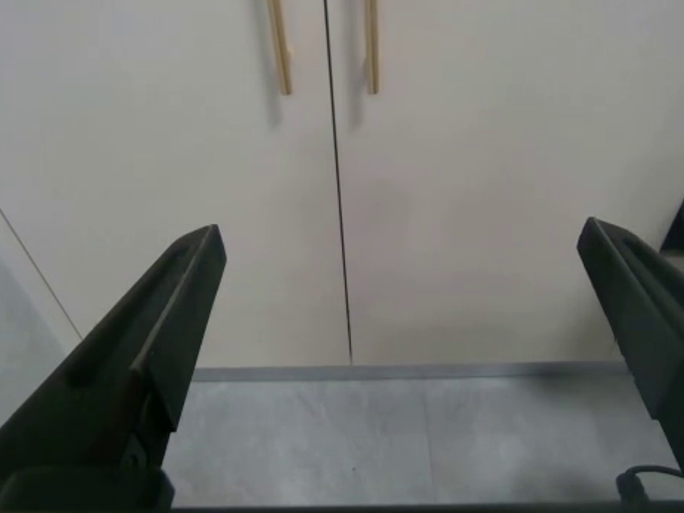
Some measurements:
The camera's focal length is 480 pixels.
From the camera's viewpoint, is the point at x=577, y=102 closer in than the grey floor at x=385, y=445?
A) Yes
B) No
A) Yes
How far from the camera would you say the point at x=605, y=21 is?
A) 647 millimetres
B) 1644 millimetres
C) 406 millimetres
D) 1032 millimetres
C) 406 millimetres
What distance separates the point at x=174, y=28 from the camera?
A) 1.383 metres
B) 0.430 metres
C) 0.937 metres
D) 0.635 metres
B) 0.430 metres
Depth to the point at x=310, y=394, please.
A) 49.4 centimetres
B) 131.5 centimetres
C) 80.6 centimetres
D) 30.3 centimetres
C) 80.6 centimetres
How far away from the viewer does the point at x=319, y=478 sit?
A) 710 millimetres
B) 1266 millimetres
A) 710 millimetres
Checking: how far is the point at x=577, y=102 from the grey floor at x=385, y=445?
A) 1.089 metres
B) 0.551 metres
B) 0.551 metres
